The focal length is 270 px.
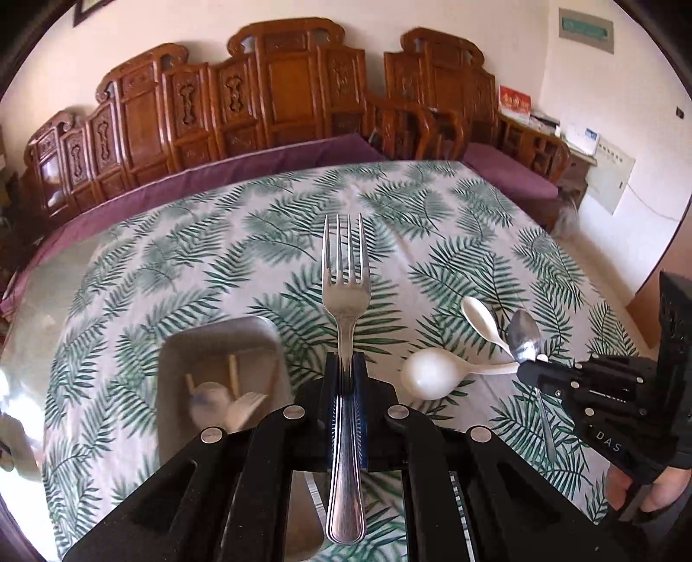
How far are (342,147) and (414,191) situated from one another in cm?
61.7

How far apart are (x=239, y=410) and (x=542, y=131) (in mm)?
1609

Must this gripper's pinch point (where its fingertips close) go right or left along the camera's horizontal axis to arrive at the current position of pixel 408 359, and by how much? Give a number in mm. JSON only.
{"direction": "right", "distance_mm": 62}

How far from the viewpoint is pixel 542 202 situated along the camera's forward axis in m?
0.86

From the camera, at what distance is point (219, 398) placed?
0.675 feet

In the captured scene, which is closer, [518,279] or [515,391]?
[515,391]

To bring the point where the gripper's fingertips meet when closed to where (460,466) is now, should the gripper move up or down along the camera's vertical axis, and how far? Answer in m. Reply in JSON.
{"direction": "down", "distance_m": 0.017}

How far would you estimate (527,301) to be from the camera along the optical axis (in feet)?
1.02

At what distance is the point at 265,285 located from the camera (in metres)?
0.33

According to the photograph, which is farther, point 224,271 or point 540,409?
point 224,271

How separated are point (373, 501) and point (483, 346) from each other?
0.20 meters

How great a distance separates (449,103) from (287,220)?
1.25 meters

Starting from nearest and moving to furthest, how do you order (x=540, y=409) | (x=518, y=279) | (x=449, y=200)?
(x=540, y=409)
(x=518, y=279)
(x=449, y=200)

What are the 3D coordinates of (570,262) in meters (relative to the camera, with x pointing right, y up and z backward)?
(0.433, 0.061, -0.374)

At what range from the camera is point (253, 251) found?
37.1cm

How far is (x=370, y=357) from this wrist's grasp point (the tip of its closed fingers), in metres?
0.14

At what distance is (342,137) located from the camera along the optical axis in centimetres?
103.4

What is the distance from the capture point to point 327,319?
29.4 centimetres

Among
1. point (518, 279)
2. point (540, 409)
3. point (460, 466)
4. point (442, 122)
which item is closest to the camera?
point (460, 466)

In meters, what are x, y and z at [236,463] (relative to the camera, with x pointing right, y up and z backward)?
(-0.034, -0.052, -0.065)

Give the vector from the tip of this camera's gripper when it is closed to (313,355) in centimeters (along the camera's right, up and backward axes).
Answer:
(-3.2, -2.8, -13.4)

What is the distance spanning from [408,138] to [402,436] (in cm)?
89.1

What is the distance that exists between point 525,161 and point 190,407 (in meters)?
1.57

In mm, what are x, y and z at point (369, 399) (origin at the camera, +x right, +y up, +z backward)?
(8, -36, -85)

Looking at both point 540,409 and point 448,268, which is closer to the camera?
point 540,409

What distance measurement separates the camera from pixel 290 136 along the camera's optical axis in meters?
1.01

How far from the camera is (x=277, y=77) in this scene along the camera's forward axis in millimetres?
834
